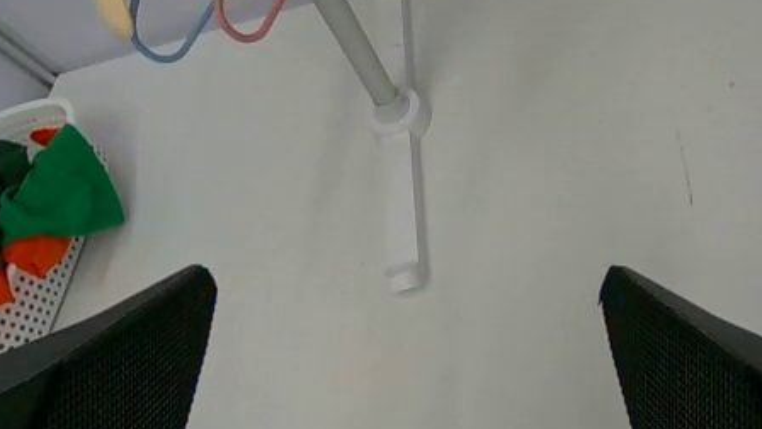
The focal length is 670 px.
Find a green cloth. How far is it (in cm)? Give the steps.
Location: (65, 198)
Endpoints: (3, 201), (106, 172)
Size in pixels = √((106 - 3)² + (201 - 172)²) = 107 px
Real size ≈ 10.9 cm
Distance = focal length · real size / size in pixels = 670 · 10.9 / 107 = 68.3 cm
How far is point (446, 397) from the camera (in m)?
0.490
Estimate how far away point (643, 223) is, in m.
0.491
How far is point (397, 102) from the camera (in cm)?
61.3
